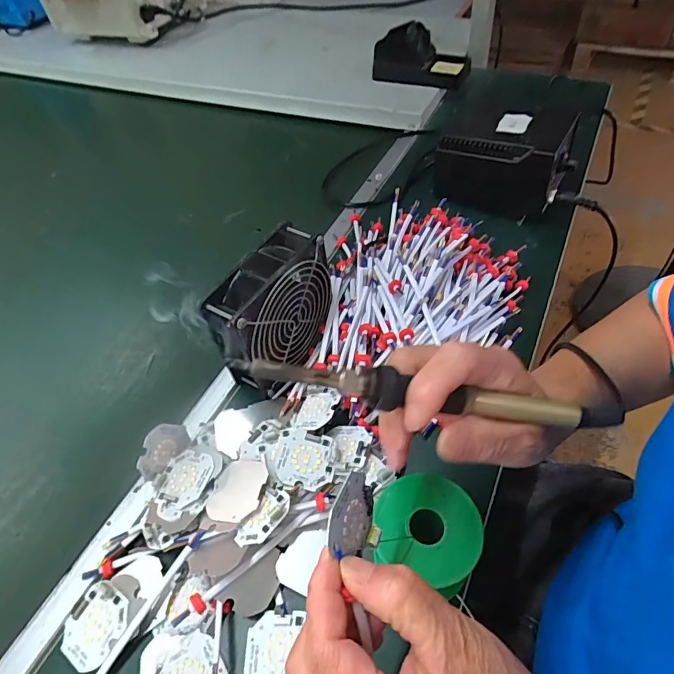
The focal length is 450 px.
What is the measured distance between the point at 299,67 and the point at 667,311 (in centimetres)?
98.7

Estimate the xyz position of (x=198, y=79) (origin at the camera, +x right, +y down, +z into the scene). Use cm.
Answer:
(-35.6, -66.4, 117.7)

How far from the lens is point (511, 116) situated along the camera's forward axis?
0.538 metres

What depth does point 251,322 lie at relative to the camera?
35.1 centimetres

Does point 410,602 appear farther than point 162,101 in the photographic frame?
No

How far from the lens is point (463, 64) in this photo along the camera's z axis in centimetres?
75.0

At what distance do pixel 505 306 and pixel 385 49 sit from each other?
1.742ft

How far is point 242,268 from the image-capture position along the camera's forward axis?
370 mm

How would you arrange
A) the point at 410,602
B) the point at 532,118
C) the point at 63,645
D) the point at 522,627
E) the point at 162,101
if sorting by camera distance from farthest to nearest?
the point at 162,101, the point at 532,118, the point at 522,627, the point at 63,645, the point at 410,602

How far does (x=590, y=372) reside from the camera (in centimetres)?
30.9

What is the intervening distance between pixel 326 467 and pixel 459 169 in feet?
1.300

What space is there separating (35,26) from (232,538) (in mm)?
1415

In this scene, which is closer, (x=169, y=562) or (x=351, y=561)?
(x=351, y=561)

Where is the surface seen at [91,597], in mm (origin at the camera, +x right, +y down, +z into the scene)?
(-179, 191, 333)

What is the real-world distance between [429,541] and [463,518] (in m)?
0.026

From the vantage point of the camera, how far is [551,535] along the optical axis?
0.439 metres

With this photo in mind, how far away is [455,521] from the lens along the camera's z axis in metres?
0.282

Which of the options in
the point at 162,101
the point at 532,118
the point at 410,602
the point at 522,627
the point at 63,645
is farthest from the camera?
the point at 162,101

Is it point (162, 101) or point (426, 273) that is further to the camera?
point (162, 101)

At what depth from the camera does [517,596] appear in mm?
440

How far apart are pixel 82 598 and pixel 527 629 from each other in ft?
1.228

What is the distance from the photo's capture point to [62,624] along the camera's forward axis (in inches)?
12.83

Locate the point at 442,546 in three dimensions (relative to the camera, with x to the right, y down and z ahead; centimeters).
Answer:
(6.5, 12.9, 27.5)
